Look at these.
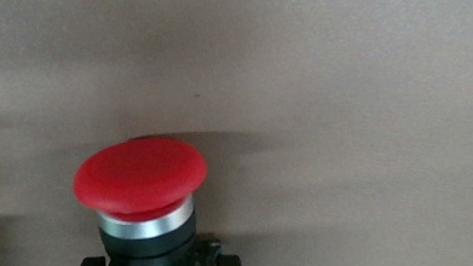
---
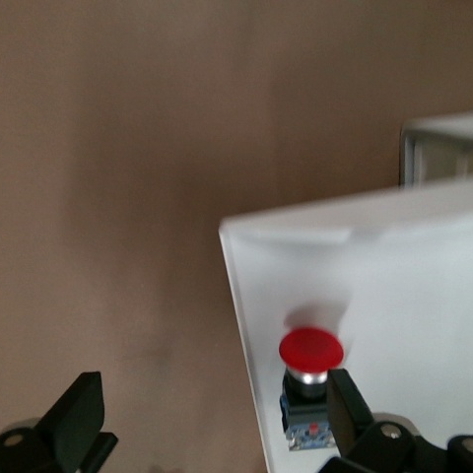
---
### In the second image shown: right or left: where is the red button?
right

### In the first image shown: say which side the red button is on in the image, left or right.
left

